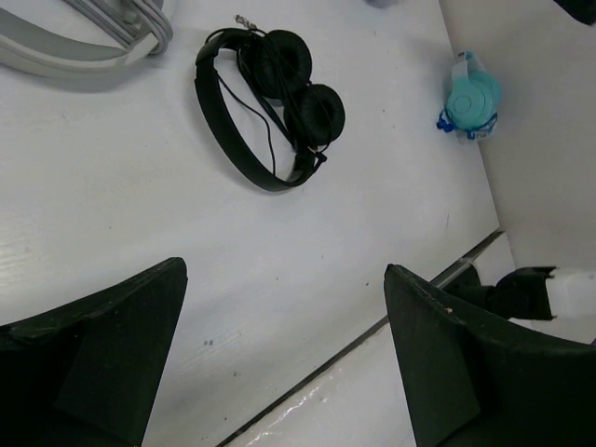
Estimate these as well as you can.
> Project the fingertip-to-small black on-ear headphones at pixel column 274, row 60 vector onto the approach axis: how long is it?
A: 6.9cm
B: 27.8cm
C: 13.8cm
B
> What's the lateral misalignment of the small black on-ear headphones relative to the jaws?
A: left 2.0cm
B: right 2.0cm
A
